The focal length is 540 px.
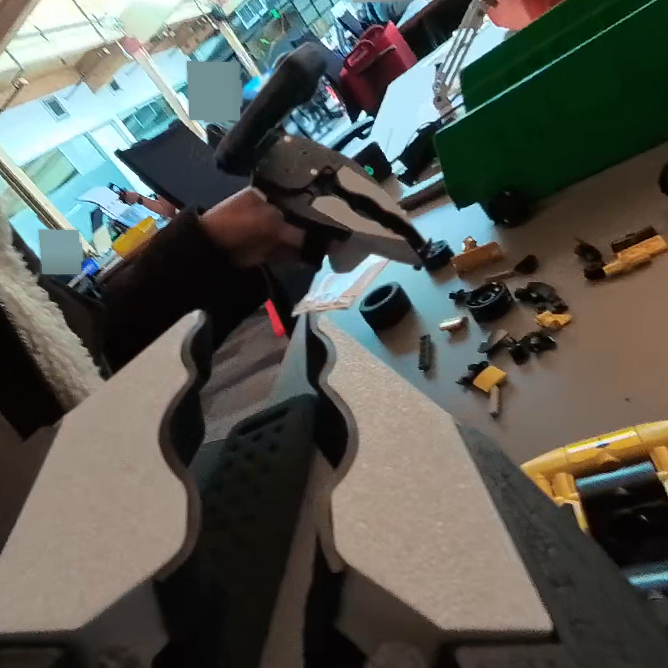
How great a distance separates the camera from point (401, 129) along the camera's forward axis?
44.45 inches

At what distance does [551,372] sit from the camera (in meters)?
0.331

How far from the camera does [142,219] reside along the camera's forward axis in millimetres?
3518

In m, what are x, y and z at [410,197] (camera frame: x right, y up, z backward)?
(0.089, 0.165, -0.704)

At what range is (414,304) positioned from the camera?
50.1cm

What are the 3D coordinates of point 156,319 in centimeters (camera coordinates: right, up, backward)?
(-17.4, 1.2, -49.9)

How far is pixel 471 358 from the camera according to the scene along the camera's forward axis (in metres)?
0.388

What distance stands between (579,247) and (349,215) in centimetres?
16.7

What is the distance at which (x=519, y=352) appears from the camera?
35.2cm

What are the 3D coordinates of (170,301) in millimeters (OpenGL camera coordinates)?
(-159, 29, -498)

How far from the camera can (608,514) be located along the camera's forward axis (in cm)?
18.3

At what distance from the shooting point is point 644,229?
1.256 feet

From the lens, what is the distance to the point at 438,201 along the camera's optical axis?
67.7 centimetres
